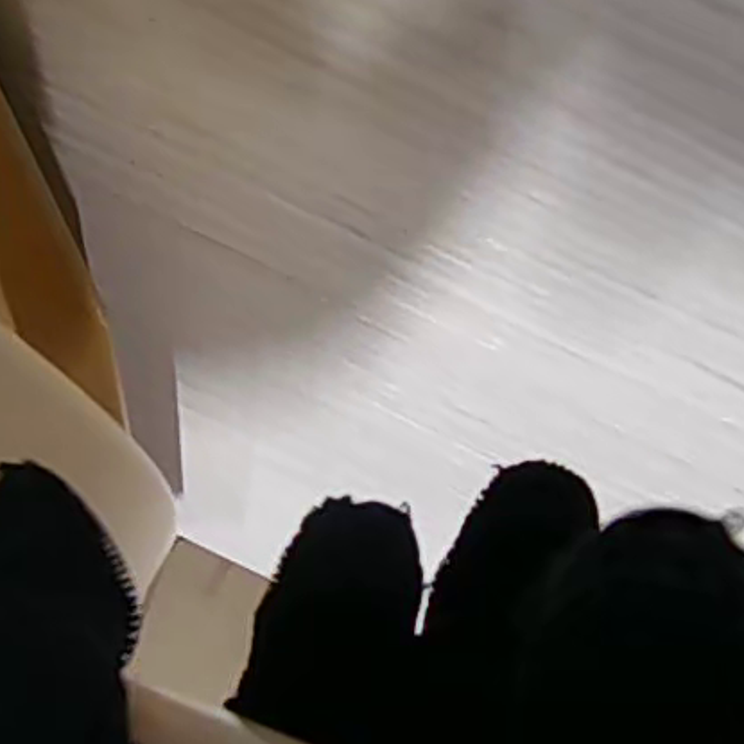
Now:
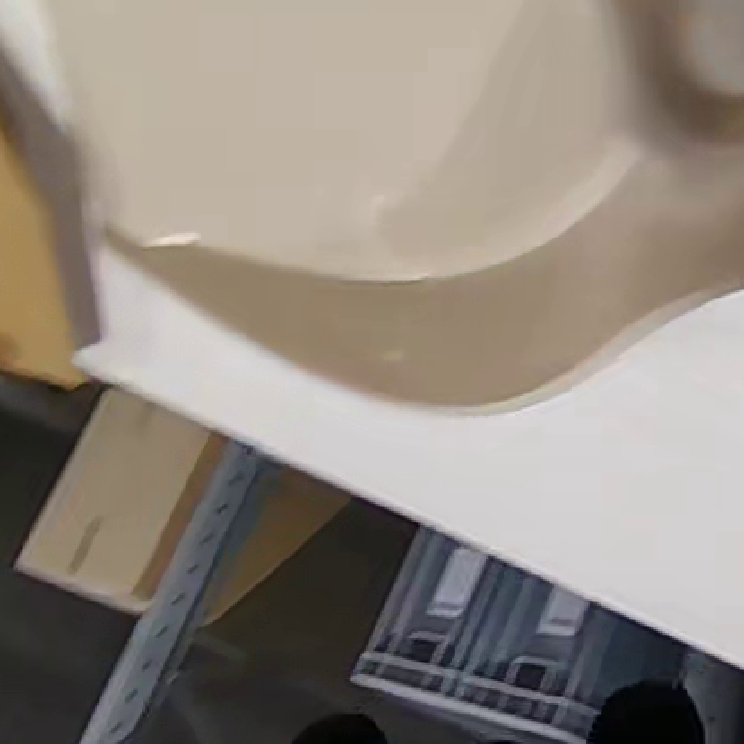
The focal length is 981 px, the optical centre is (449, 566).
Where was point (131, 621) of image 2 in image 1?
out of view
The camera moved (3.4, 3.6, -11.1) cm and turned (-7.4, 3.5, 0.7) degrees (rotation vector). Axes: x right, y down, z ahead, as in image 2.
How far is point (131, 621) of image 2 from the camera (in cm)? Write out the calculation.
In image 1: out of view, so can't triangulate
Depth by eye ≈ 62.1 cm
